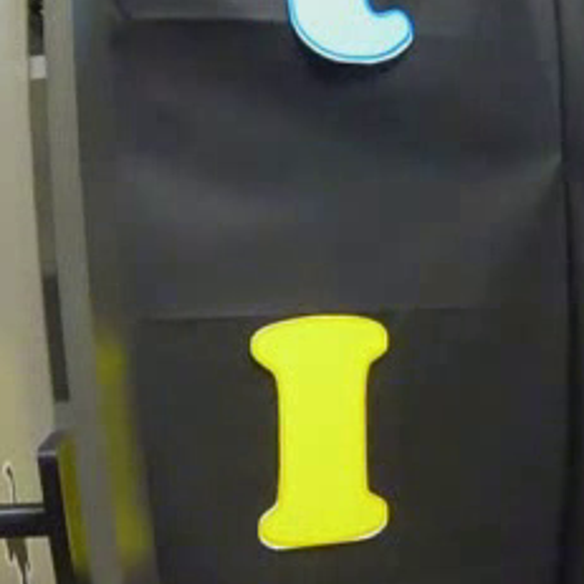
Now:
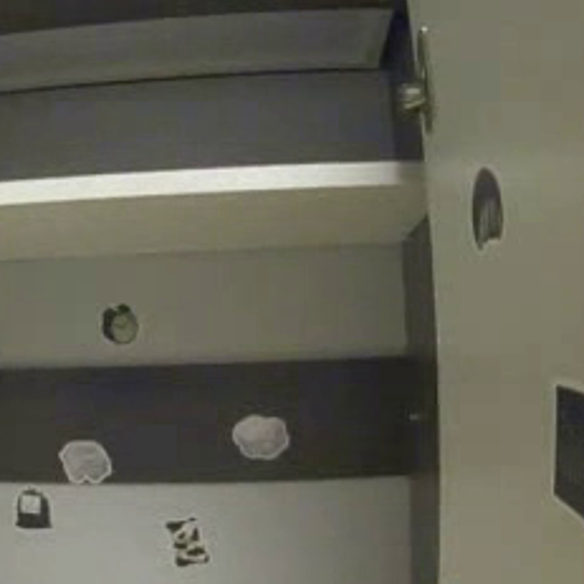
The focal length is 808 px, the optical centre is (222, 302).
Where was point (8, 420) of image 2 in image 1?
out of view
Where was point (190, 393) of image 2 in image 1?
out of view
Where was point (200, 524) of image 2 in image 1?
out of view
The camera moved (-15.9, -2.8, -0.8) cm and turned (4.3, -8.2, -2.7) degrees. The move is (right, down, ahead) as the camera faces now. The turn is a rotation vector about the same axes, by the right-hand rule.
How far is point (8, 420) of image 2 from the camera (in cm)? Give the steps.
Match in image 1: out of view, so can't triangulate
Estimated depth: about 70.2 cm
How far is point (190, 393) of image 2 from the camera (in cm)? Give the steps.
Match in image 1: out of view, so can't triangulate
Estimated depth: about 70.1 cm
